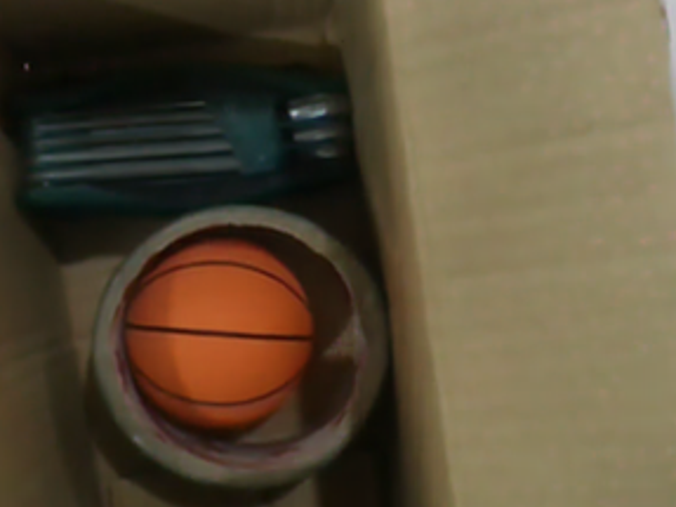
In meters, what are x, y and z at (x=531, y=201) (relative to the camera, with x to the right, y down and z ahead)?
(0.041, -0.011, 0.229)

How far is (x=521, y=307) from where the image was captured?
23.0 cm

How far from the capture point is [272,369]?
0.322 metres

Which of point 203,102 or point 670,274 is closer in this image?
point 670,274

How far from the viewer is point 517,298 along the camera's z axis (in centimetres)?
23.0

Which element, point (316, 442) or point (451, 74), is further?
point (316, 442)

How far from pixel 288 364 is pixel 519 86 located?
13.0cm

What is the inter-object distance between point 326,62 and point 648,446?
0.193m

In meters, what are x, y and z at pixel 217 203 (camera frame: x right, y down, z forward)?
(-0.039, -0.016, 0.344)

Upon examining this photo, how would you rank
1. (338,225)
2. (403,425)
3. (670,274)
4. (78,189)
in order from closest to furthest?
(670,274) < (403,425) < (78,189) < (338,225)

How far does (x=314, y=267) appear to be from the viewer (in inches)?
13.36

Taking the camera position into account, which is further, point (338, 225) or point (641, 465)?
point (338, 225)

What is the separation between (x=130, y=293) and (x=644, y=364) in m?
0.158

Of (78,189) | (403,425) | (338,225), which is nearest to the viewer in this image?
(403,425)

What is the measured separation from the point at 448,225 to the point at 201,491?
0.572 ft

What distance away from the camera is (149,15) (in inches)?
12.47

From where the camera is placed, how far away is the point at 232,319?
1.038 ft

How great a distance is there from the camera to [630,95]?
223 millimetres

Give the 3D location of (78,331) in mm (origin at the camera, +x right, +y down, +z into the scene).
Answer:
(-91, 27, 368)

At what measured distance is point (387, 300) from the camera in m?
0.307

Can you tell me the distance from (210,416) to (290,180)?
83 mm

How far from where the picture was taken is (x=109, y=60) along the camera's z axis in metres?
0.350

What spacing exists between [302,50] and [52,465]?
164mm
